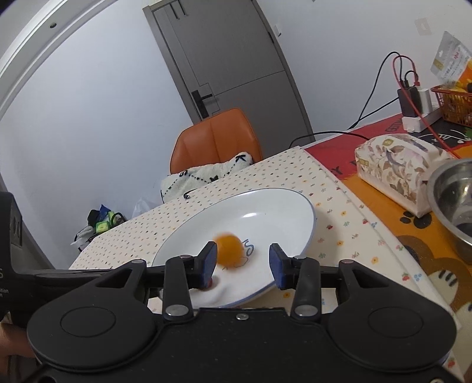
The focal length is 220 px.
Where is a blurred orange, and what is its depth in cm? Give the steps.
Position in the image: (230, 252)
Endpoints: (227, 233), (232, 268)
Span in the image = sqrt((232 - 227)**2 + (268 - 233)**2) = 35 px
Real span ~ 4.1 cm
Depth = focal length * real span / span in the image = 220 * 4.1 / 35 = 25.8 cm
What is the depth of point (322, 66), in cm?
106.0
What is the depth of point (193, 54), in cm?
145.9
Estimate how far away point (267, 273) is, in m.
0.22
